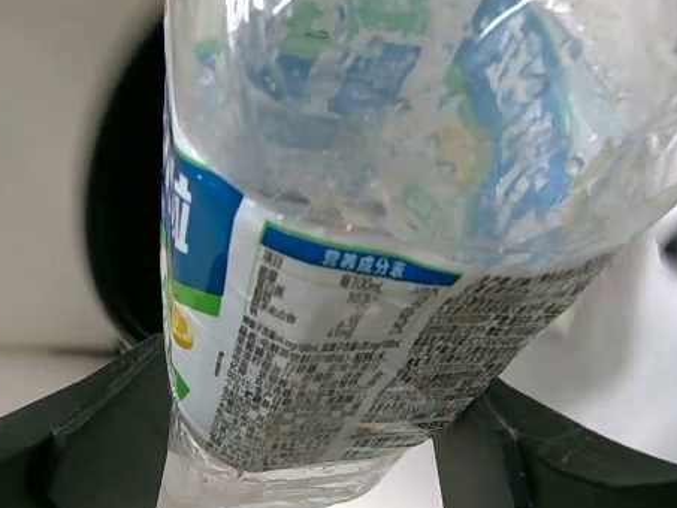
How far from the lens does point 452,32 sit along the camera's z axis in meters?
0.096

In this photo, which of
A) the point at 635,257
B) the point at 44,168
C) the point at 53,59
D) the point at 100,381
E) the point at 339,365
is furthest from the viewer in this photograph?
the point at 44,168

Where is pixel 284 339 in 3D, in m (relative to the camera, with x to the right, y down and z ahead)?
(-0.007, 0.011, 0.078)

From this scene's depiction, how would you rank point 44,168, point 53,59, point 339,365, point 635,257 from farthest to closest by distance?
1. point 44,168
2. point 53,59
3. point 635,257
4. point 339,365

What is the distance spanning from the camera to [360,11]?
9.4 cm

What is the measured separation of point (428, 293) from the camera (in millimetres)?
71

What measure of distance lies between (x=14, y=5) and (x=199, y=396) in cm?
48.6

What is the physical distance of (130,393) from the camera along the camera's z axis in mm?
111

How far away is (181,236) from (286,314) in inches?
0.66

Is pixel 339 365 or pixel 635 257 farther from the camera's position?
pixel 635 257

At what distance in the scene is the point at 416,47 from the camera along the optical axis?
0.305 ft

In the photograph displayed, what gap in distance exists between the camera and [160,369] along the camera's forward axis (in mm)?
129

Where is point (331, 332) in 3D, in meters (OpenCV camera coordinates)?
(-0.001, 0.010, 0.076)

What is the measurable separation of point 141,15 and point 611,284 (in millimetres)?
462

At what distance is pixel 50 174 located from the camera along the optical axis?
56.7cm

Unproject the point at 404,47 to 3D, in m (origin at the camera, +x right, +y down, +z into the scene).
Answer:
(0.010, -0.032, 0.093)

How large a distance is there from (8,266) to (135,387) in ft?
1.876

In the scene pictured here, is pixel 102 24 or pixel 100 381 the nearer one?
pixel 100 381

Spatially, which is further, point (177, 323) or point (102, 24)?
point (102, 24)

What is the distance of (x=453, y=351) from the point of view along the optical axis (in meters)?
0.084

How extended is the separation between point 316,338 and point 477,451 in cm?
3.9

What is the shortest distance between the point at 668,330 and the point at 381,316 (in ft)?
1.402

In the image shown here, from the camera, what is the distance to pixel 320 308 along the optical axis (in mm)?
72
